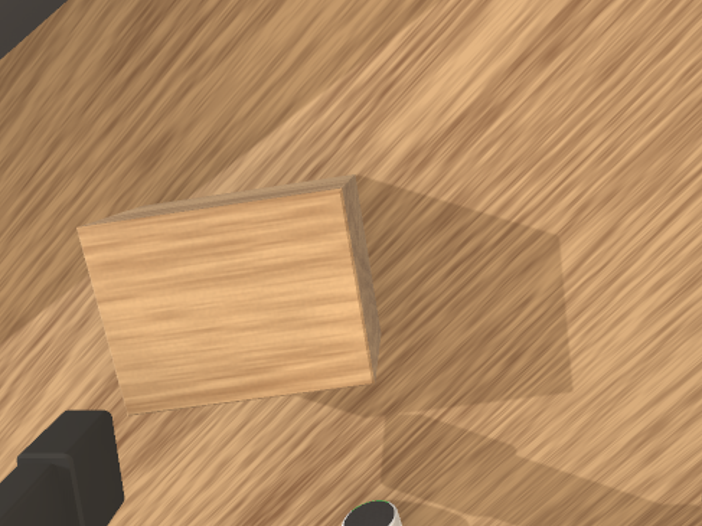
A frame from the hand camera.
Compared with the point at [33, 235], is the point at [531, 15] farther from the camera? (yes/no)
No.
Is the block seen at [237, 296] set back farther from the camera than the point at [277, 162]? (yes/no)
No.
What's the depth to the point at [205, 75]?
Roughly 13.2 centimeters.
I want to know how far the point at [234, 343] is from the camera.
Roughly 11.5 centimeters.
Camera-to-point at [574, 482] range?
Roughly 14.7 centimeters.
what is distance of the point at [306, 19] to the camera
Roughly 12.7 centimeters.
